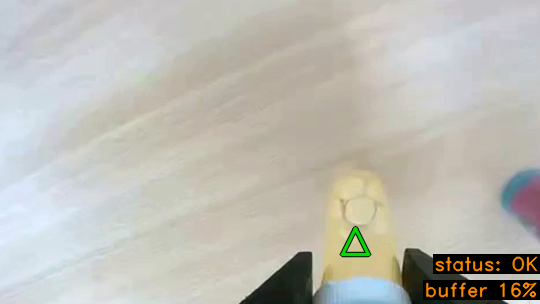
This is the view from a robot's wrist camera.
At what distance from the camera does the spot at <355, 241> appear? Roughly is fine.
~0.10 m
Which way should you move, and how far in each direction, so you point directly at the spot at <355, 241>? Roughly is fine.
Left by 0.00 m / up by 0.01 m
